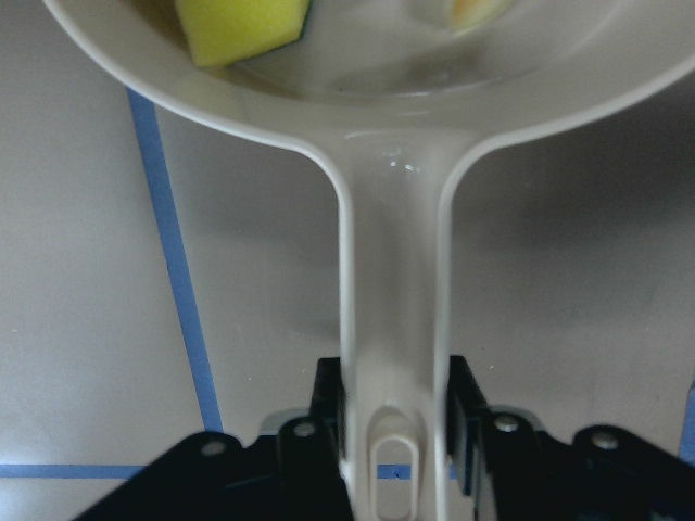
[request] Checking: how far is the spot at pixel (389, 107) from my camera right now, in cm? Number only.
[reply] 18.6
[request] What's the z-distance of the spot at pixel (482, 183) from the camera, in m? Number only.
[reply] 0.207
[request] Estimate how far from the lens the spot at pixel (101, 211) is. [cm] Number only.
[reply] 22.2
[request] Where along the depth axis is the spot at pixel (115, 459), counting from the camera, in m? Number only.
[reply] 0.276
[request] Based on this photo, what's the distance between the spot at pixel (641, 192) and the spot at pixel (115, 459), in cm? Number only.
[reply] 29.0
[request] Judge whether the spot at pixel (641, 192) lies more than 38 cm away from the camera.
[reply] No.
